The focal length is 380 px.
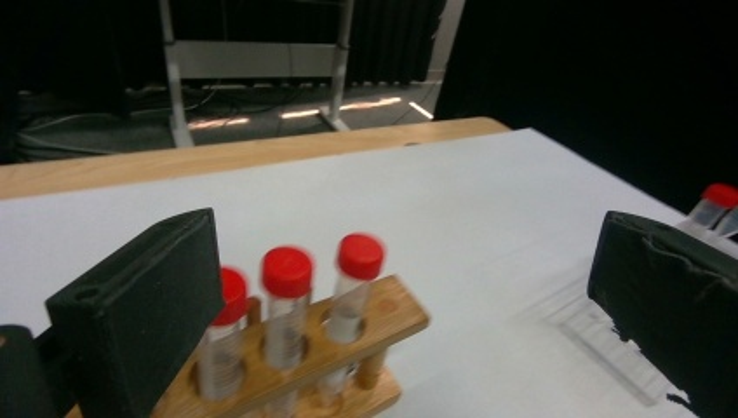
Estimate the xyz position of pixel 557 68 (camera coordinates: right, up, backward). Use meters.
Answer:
(0.611, 0.458, -1.218)

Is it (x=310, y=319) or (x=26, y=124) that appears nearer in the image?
(x=310, y=319)

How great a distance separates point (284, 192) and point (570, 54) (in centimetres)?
114.0

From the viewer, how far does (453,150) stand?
1.857 feet

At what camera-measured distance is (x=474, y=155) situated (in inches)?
22.20

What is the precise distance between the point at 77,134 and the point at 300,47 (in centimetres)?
100.4

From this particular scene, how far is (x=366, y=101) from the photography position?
2.33 meters

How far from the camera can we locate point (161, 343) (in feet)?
0.21

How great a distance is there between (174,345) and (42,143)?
188.2 centimetres

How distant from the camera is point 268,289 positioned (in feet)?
0.48

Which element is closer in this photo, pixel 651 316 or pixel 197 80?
pixel 651 316

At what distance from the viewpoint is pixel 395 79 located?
2644 mm

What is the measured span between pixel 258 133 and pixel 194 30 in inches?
22.60

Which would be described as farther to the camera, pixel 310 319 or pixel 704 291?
pixel 310 319

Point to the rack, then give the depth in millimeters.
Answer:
[383,323], 192 millimeters

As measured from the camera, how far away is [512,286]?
35.4cm

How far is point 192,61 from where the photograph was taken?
155.2cm

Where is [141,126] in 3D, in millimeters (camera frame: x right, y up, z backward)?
(-1022, 377, -1688)
